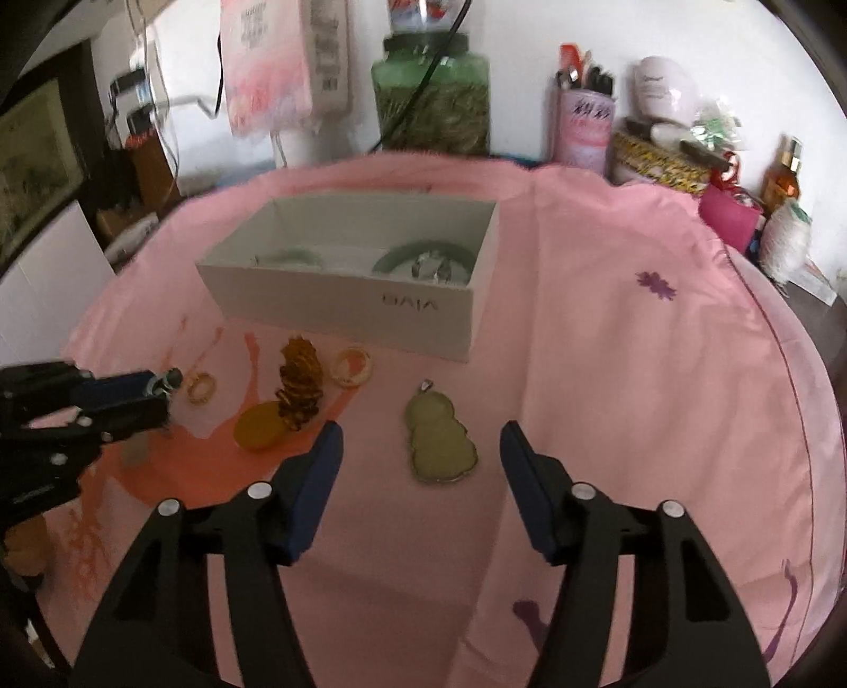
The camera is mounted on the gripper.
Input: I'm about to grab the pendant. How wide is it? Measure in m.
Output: Roughly 0.025 metres
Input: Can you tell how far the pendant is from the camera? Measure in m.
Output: Roughly 0.136 metres
